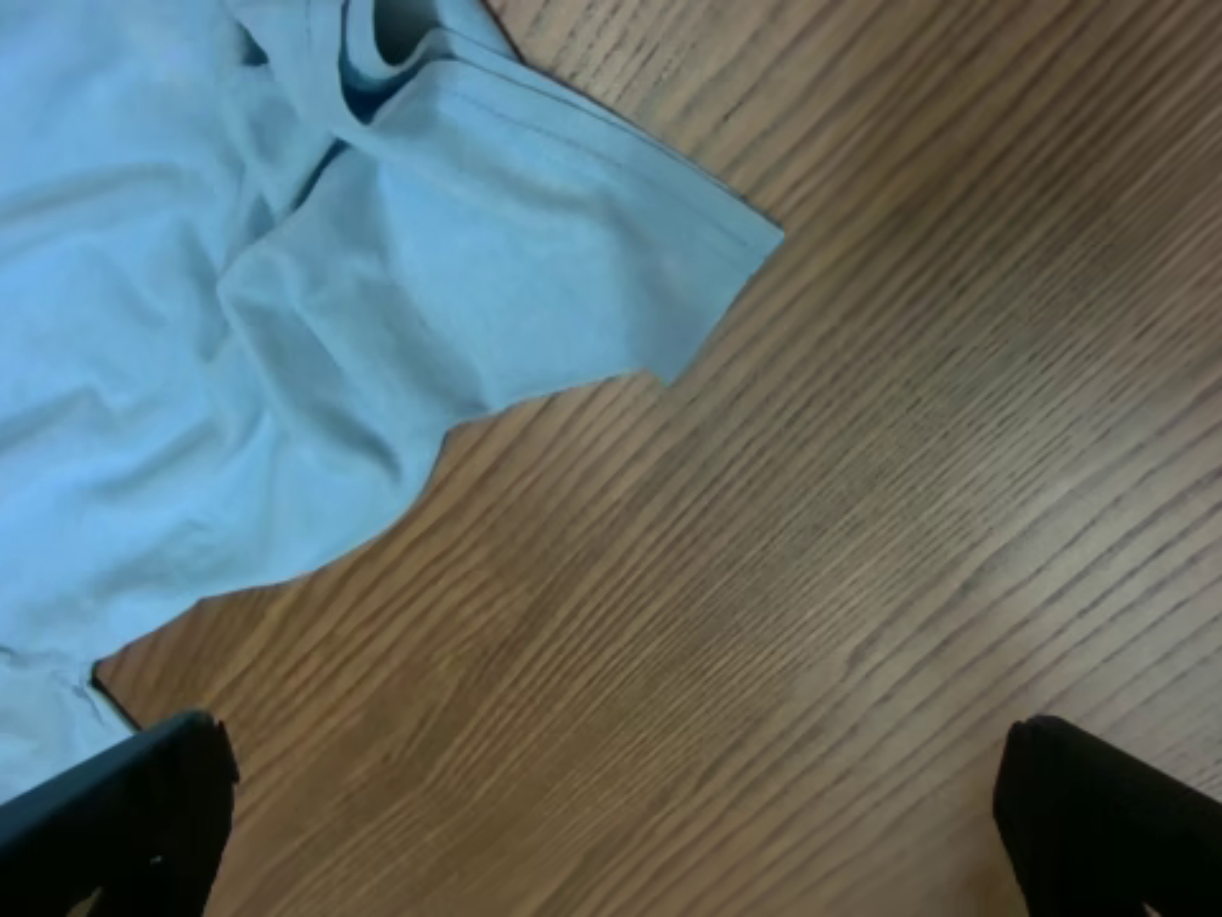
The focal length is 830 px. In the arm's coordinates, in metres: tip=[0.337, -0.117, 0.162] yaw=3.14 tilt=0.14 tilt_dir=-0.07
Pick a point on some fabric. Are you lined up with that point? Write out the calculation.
Fabric: at (227, 238)
Going straight down, the gripper lands at: (694, 352)
Error right in the image ≈ -0.149 m
Error up in the image ≈ 0.027 m
Image right, in the arm's axes = (cos(yaw), sin(yaw)) = (cos(3.14), sin(3.14)) = (-1.000, 0.002)
Image up, in the arm's axes = (-sin(yaw), cos(yaw)) = (-0.002, -1.000)
Move = error right · image right + error up · image up = -0.149 · (-1.000, 0.002) + 0.027 · (-0.002, -1.000) = (0.149, -0.027) m
Goal = tip + move = (0.337, -0.117) + (0.149, -0.027) = (0.486, -0.144) m
Distance to move = √(0.149² + (-0.027)²) = 0.151 m
Lined up (within 0.02 m)? 0.151 ≥ 0.02, so no
